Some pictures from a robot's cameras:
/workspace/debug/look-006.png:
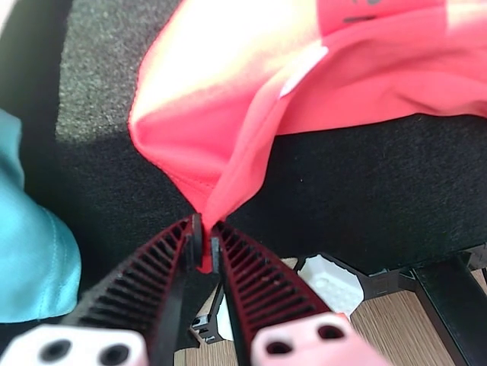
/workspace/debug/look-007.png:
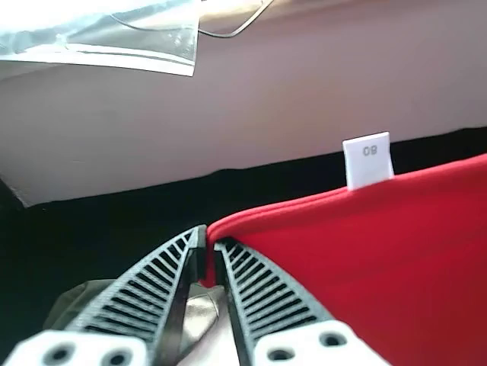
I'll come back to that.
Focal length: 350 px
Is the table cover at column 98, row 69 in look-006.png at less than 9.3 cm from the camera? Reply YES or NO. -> NO
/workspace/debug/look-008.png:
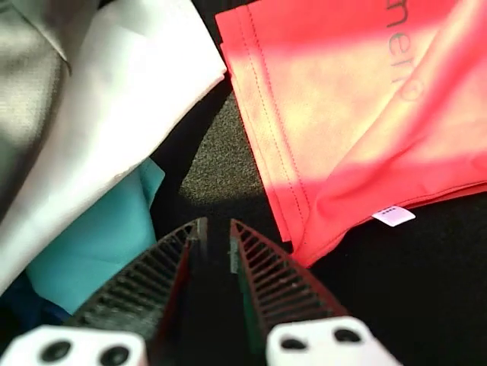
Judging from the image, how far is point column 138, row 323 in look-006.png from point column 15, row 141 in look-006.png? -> 9.9 cm
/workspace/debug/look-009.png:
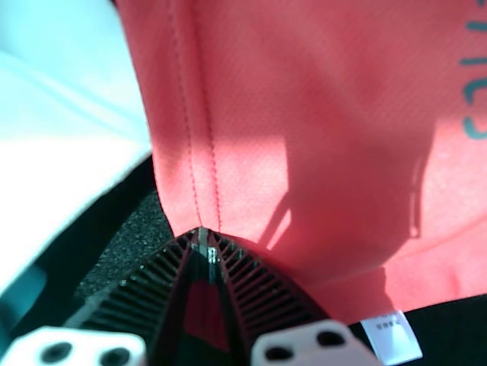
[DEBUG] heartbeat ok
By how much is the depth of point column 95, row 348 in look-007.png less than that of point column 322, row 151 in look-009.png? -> 3.1 cm
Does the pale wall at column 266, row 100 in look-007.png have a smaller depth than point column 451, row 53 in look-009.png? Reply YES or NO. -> NO
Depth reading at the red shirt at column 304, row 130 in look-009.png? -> 9.9 cm
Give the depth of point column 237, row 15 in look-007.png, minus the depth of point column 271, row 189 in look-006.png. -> 21.6 cm
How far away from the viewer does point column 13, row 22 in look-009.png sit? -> 8.8 cm
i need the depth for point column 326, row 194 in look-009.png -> 10.7 cm
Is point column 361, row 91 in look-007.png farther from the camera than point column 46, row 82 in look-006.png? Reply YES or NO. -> YES
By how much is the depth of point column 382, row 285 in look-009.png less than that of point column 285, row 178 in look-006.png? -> 5.6 cm
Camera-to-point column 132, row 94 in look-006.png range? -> 14.2 cm
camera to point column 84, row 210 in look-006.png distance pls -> 18.3 cm
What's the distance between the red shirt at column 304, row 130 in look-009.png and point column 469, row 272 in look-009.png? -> 8.2 cm
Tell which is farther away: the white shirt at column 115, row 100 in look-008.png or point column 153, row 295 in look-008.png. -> The white shirt at column 115, row 100 in look-008.png
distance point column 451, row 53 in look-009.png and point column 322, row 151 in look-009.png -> 4.1 cm
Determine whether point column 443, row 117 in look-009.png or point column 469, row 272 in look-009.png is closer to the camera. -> Point column 443, row 117 in look-009.png
